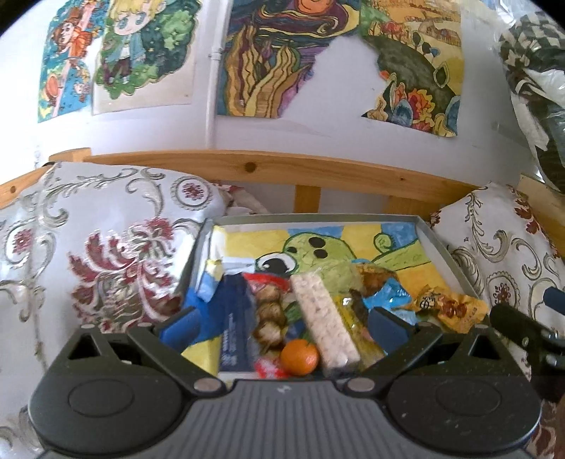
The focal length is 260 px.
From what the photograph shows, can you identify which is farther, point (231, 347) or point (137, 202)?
point (137, 202)

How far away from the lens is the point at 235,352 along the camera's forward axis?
23.7 cm

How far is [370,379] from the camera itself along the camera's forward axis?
2.33 inches

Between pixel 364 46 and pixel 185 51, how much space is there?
1.167 ft

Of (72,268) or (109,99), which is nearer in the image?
(72,268)

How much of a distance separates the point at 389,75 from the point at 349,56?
0.297ft

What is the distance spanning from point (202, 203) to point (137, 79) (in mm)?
345

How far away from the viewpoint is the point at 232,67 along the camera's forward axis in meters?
0.410

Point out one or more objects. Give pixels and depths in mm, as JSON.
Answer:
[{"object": "dark blue pack", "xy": [235, 332], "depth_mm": 254}, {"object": "orange wrapper", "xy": [448, 309], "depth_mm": 258}, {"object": "pale rice bar", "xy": [325, 314], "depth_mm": 260}, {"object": "tray", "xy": [445, 247], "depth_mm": 368}, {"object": "yellow pack", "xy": [357, 328], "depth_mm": 256}, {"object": "skewer pack", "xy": [270, 314], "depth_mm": 268}]

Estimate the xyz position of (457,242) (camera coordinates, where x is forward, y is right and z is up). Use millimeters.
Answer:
(352, 275, 5)

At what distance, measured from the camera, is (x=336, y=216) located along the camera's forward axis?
39.8cm

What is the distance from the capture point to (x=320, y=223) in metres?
0.402

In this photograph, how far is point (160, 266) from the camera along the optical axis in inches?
11.04

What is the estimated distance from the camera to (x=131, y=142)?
467 mm

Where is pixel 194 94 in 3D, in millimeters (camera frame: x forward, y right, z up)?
(431, -178, 297)

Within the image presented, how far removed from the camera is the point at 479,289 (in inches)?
11.41

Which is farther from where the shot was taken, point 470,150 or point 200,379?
point 470,150

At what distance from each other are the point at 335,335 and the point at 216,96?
459 millimetres
